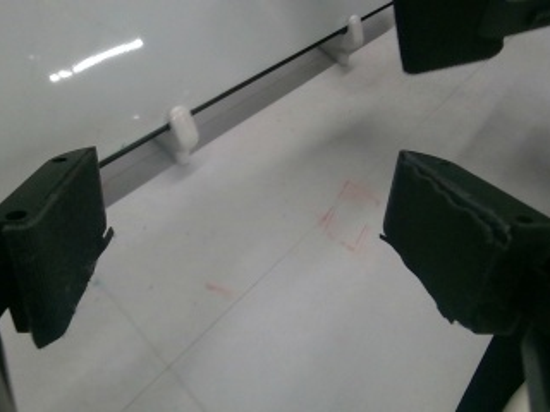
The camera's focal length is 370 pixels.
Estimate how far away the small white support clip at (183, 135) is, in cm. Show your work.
True size ≈ 1.6 cm
Opposite edges: (170, 130), (198, 142)
Apparent size = √((198 − 170)² + (142 − 130)²) = 30 px
Depth = focal length × true size / apparent size = 370 × 1.6 / 30 = 19.7 cm
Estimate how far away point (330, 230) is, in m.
0.215
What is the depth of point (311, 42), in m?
0.252
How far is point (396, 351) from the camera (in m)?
0.187
